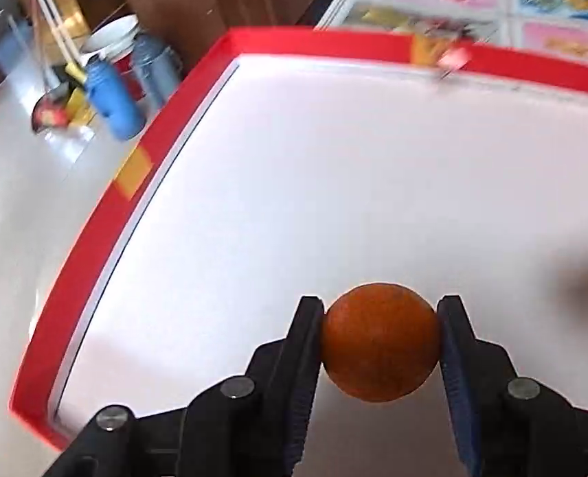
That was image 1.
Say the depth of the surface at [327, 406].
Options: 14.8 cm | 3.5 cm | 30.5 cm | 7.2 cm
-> 14.8 cm
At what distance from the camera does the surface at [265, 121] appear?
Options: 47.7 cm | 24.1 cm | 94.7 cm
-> 24.1 cm
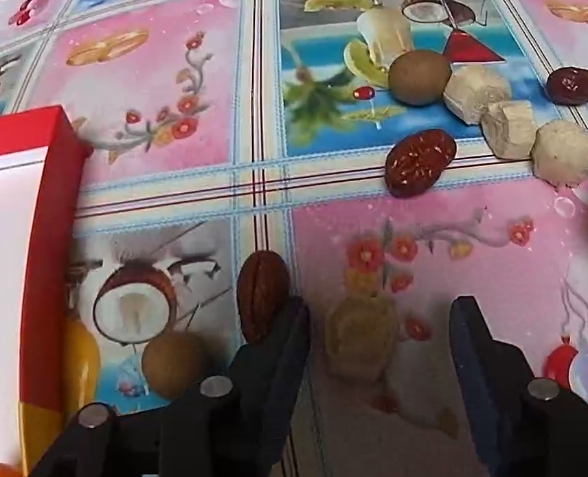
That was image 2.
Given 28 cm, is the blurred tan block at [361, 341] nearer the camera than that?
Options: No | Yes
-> Yes
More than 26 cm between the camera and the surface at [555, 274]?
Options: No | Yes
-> No
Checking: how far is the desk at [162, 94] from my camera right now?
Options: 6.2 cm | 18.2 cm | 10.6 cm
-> 18.2 cm
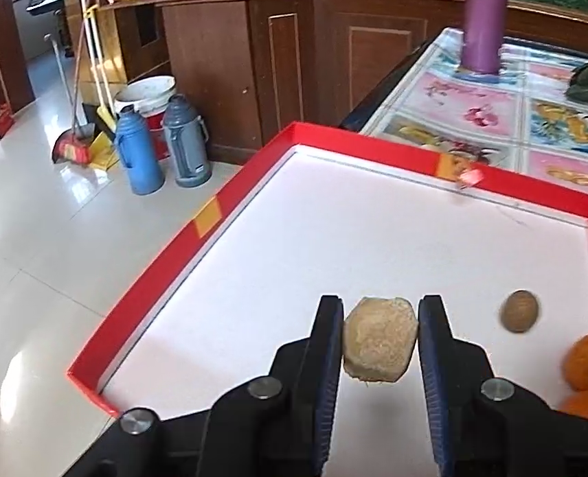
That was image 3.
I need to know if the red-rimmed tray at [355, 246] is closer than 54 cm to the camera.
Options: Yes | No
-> Yes
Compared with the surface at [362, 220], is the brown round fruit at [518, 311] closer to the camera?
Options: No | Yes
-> Yes
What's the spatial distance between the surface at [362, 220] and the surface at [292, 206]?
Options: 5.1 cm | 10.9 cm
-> 5.1 cm
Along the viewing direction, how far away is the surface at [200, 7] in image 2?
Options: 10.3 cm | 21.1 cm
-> 21.1 cm
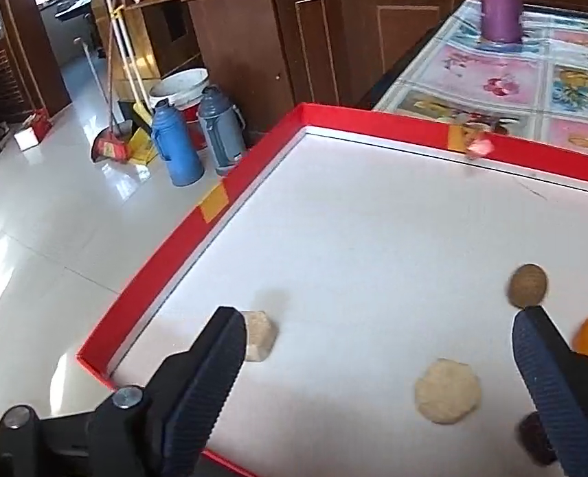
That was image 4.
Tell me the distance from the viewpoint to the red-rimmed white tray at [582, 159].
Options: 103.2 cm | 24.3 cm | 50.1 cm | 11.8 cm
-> 24.3 cm
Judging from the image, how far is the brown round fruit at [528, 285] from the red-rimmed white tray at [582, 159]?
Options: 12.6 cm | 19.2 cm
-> 12.6 cm
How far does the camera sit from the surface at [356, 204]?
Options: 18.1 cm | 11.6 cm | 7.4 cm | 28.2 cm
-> 28.2 cm
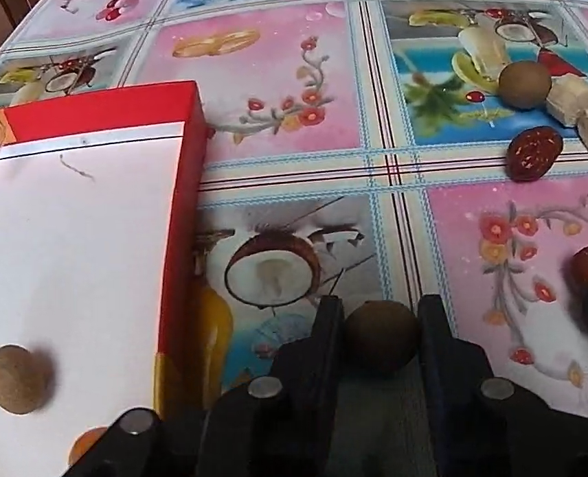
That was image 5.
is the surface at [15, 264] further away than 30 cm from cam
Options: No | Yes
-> No
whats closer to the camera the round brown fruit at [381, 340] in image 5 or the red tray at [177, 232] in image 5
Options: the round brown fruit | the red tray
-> the round brown fruit
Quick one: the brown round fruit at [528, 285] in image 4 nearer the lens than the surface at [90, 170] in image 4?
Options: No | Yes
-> Yes
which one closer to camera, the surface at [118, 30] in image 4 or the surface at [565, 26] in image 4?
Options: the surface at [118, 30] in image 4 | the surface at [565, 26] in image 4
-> the surface at [565, 26] in image 4
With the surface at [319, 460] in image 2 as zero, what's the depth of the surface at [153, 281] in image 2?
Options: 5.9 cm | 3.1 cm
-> 3.1 cm
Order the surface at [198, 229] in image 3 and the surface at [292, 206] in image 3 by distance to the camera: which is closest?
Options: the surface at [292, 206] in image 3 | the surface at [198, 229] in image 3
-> the surface at [198, 229] in image 3
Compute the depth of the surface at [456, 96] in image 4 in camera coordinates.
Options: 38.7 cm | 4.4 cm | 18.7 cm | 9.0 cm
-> 38.7 cm
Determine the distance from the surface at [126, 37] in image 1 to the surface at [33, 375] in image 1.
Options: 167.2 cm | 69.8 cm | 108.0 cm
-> 167.2 cm
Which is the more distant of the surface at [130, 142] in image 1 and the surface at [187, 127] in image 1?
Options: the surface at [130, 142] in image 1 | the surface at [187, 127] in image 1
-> the surface at [130, 142] in image 1
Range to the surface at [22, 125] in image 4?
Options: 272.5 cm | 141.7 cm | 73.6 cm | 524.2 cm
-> 272.5 cm
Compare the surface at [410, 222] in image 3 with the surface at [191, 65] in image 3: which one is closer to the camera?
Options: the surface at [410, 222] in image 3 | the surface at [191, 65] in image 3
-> the surface at [410, 222] in image 3
